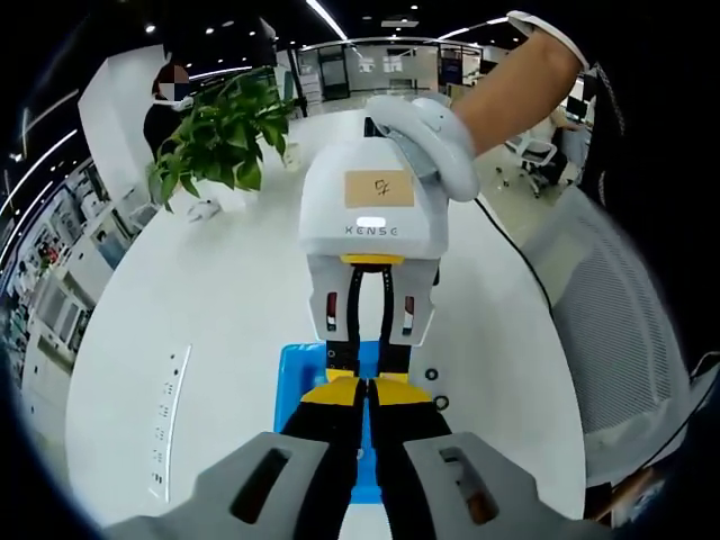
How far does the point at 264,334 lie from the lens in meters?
0.311

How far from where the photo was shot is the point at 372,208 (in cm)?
8.2

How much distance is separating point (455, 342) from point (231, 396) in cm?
30.4

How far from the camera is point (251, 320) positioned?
1.082ft

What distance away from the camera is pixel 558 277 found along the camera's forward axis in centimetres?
30.8

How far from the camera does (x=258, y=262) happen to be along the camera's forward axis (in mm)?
413

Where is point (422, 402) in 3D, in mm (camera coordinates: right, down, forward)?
(23, 50, 78)

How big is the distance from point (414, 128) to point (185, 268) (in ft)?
1.836

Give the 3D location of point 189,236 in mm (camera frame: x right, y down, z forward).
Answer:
(-478, -92, 521)

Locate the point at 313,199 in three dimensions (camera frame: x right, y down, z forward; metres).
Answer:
(-0.019, -0.027, 0.087)

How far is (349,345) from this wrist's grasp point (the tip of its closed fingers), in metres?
0.041

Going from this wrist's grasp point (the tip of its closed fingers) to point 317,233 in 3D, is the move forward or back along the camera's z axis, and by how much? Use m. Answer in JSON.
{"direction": "back", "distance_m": 0.029}

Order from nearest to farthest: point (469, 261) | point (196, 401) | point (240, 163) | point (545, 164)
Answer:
point (196, 401) → point (469, 261) → point (240, 163) → point (545, 164)

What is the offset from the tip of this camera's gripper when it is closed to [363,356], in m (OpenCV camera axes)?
(-0.002, 0.036, 0.133)

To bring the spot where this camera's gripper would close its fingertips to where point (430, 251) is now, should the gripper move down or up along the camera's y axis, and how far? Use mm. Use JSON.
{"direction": "up", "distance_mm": 66}

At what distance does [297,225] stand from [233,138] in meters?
0.230

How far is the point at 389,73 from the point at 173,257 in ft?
19.329

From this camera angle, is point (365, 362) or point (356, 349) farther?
point (365, 362)

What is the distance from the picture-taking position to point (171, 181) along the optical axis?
14.06 inches

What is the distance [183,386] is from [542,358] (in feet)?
1.706

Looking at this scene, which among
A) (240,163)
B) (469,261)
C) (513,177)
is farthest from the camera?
(513,177)

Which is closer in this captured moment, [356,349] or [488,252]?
[356,349]

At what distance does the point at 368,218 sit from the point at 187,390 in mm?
372

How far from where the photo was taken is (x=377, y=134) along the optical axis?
0.360 feet

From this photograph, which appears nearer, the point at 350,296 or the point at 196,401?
the point at 350,296

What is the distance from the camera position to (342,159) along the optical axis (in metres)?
0.088

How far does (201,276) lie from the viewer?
1.340 feet
